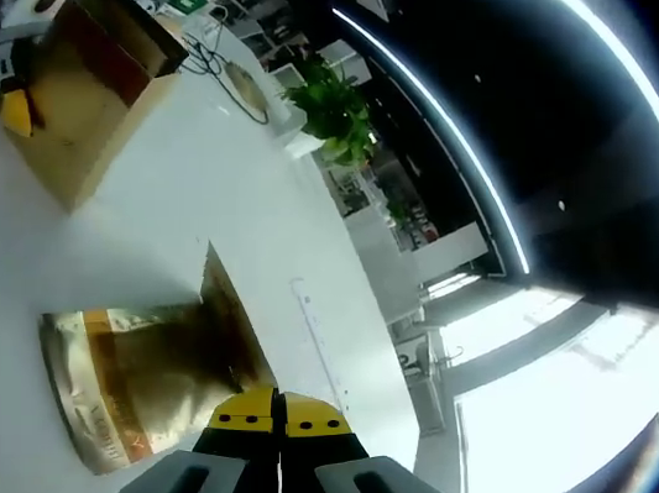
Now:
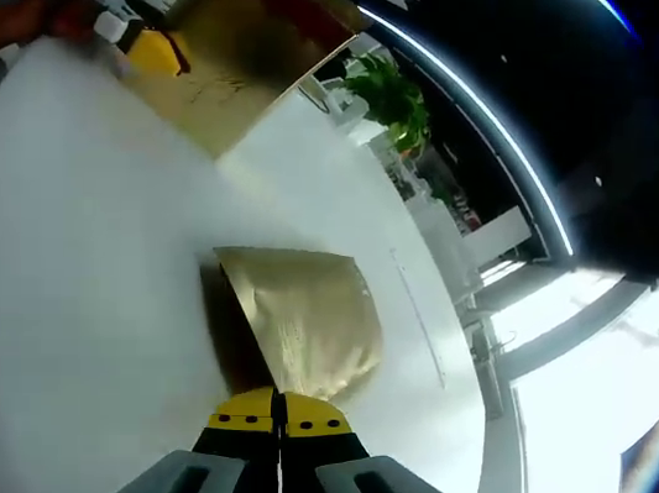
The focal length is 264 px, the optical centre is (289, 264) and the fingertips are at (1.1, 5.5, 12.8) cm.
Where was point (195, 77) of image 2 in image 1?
[50, 132]
